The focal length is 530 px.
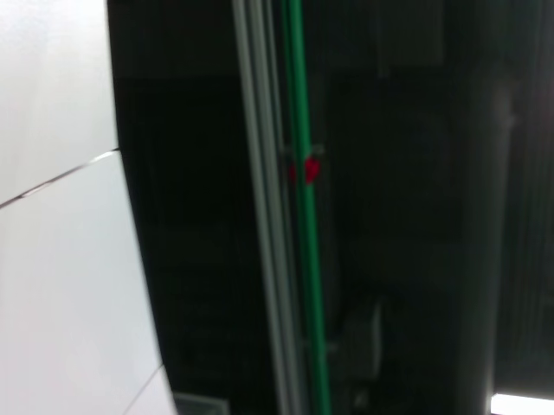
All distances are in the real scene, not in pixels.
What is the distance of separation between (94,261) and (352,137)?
1610 mm

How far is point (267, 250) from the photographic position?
2.31 m

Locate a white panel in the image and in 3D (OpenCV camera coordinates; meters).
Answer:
(60, 215), at (-0.266, 0.007, 0.668)

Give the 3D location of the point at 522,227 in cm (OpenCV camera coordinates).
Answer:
(104.0, 7.3, 220.8)

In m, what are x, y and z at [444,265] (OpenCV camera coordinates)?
(0.758, 0.244, 2.323)

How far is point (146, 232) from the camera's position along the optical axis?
262.9 centimetres

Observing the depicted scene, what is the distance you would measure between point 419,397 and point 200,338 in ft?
3.75

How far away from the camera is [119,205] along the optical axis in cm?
79.1

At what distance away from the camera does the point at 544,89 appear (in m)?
1.97

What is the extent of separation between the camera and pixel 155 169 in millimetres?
2477

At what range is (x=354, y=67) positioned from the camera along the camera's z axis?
82.76 inches

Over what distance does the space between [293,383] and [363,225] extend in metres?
0.86

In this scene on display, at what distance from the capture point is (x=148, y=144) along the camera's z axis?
8.019 ft

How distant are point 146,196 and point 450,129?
1.41 m

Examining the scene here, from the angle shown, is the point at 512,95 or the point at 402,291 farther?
the point at 402,291

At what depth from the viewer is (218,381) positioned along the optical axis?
2.83 m

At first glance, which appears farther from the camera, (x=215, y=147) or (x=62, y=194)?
(x=215, y=147)

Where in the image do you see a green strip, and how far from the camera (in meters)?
(302, 215), 2.225 meters

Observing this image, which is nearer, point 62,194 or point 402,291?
point 62,194
